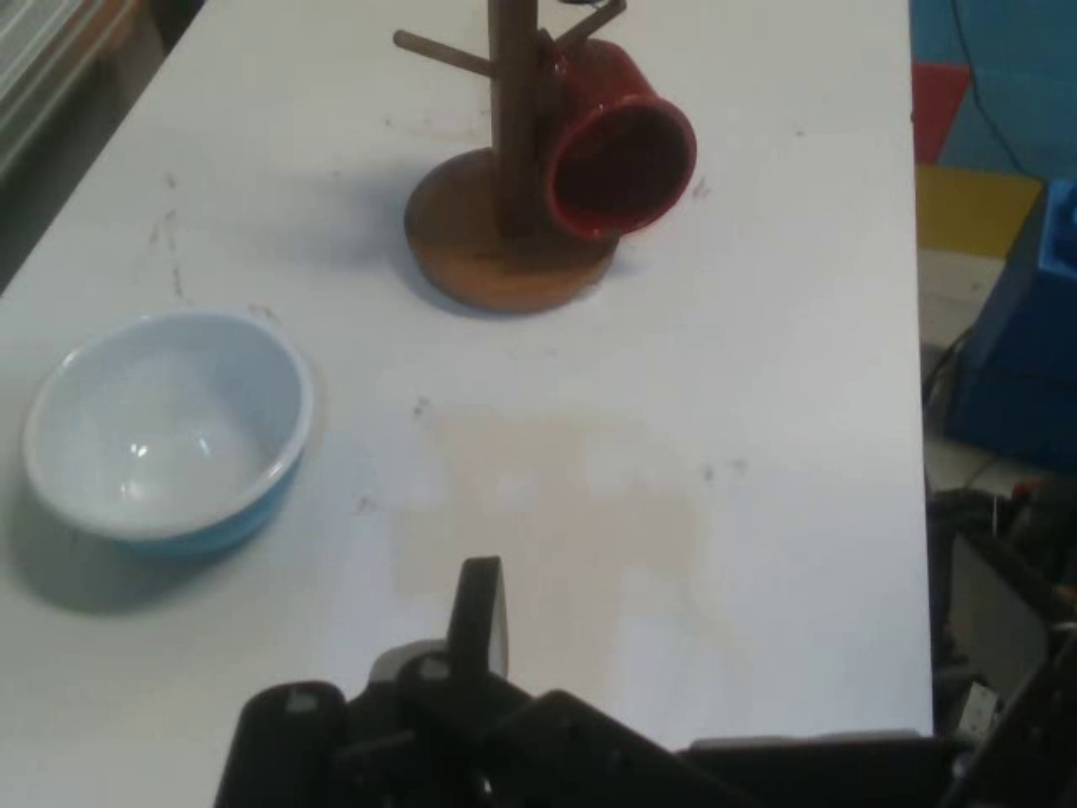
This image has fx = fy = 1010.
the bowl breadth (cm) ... 14
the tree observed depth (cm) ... 67
